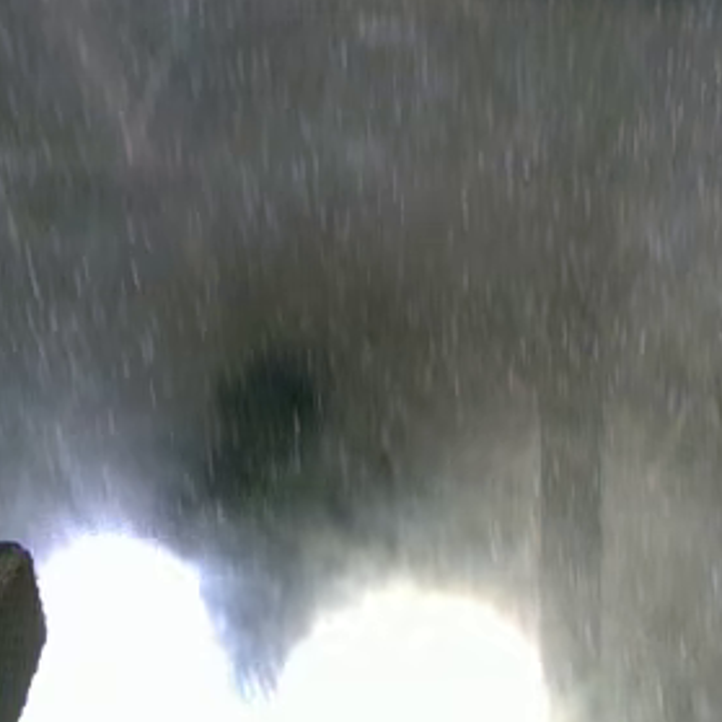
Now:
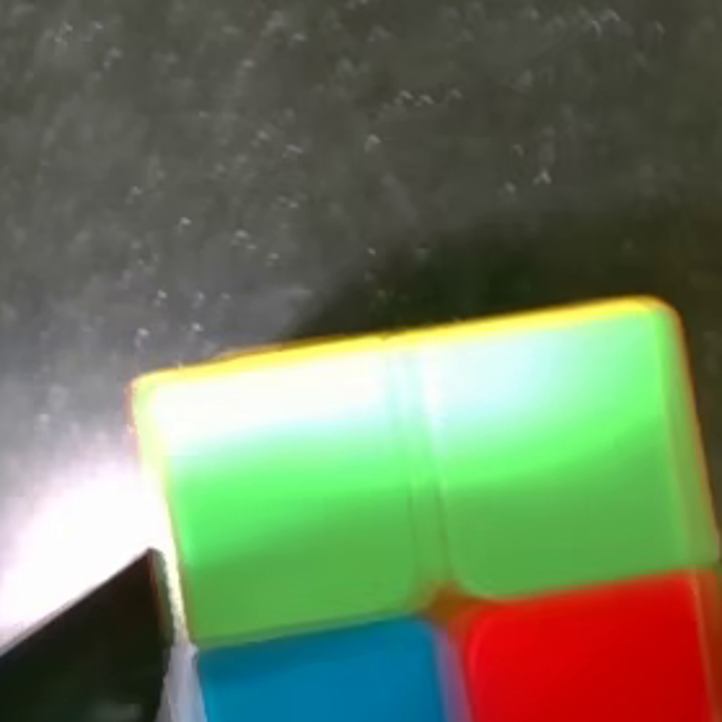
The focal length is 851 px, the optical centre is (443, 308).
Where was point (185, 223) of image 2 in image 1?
out of view
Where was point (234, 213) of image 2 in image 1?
out of view
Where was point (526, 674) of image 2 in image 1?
moved
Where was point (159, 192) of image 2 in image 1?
out of view
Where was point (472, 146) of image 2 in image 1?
out of view
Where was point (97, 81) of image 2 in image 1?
out of view
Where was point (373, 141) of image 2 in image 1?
out of view
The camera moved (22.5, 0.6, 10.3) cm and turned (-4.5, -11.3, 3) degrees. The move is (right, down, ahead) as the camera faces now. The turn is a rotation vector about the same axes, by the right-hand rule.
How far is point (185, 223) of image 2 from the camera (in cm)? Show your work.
Match in image 1: out of view, so can't triangulate
Depth by eye ≈ 12.8 cm
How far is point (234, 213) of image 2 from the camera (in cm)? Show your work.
Match in image 1: out of view, so can't triangulate
Depth by eye ≈ 12.8 cm
